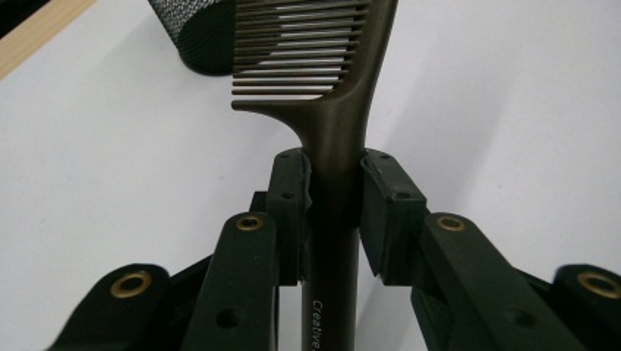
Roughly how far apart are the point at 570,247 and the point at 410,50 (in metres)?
0.152

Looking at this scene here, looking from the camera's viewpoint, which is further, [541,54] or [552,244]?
[541,54]

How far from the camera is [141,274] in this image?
0.202 feet

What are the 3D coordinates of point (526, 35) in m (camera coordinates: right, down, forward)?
(0.147, -0.096, 0.215)

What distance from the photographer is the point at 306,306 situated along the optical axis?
104 mm

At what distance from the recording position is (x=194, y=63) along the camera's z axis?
0.230 metres

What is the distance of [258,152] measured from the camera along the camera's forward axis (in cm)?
19.7

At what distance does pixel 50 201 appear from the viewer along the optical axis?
19.9 centimetres

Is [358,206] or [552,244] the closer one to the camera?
[358,206]

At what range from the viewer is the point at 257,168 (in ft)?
0.631

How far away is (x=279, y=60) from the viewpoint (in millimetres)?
97

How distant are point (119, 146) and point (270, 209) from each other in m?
0.183

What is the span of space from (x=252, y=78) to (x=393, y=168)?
0.052 metres

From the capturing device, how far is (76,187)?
20.1 cm

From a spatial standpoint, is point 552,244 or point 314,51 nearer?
point 314,51

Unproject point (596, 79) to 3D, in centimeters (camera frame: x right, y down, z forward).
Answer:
(17.5, -5.9, 19.3)

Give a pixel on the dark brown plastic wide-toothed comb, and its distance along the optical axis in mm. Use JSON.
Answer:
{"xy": [330, 125], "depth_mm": 94}

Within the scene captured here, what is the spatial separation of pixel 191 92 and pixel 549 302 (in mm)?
229
